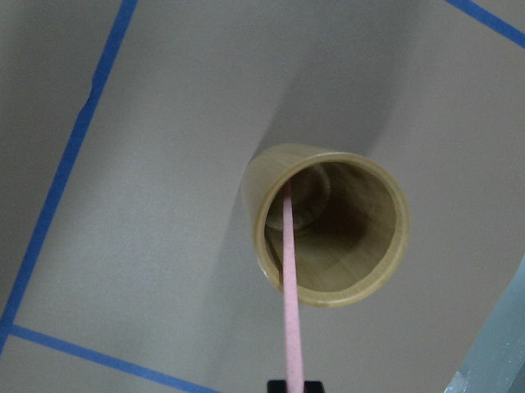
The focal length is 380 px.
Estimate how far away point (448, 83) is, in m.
0.316
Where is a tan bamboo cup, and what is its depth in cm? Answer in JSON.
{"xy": [336, 216], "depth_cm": 27.6}
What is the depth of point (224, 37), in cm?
28.9
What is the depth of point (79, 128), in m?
0.290
